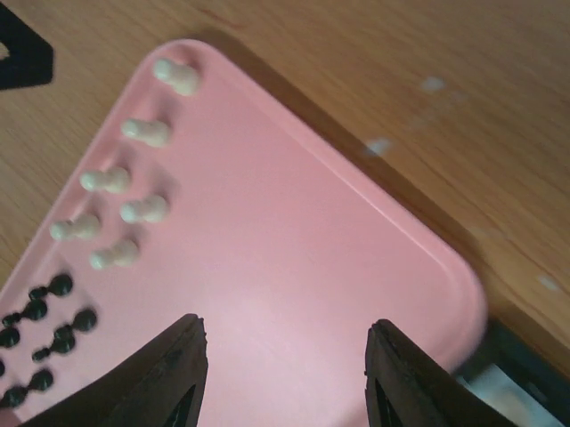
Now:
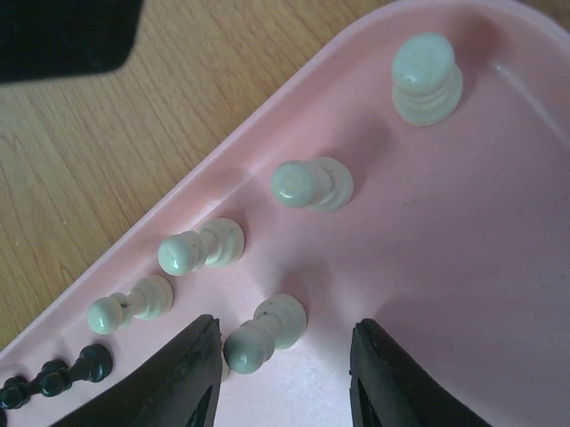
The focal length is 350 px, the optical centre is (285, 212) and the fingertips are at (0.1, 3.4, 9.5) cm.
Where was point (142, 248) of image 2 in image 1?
[75, 199]
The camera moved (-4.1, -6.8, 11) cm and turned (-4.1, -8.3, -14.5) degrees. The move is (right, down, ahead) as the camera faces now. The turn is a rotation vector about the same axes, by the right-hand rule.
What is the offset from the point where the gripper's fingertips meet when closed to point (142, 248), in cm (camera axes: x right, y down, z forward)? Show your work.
Match in image 1: (75, 199)
Lens distortion: small
Corrected for the turn = (75, 199) rotated by (4.1, 8.3, 14.5) degrees = (149, 133)
Parallax in y = 133 - 248 = -115 px
Pixels from centre = 133 - 212 = -79 px
Depth = (focal length * move down - pixels from centre * move ahead) / parallax = (350 * (-6.8) - (-79) * 11) / (-115) = (-2380 - (-869)) / (-115) = -1511 / (-115) = 13.1 cm
Right of the camera = (x - centre x) * depth / focal length = (142 - 285) * 13.1 / 350 = -5.4 cm
Down from the camera = (y - centre y) * depth / focal length = (248 - 212) * 13.1 / 350 = 1.3 cm
From the fingertips = (right, down, depth) - fingertips = (-5.4, 1.3, 13.1) - (0.1, 3.4, 9.5) = (-5.5, -2.1, 3.6) cm
If I closed now, would that point be between the fingertips? no
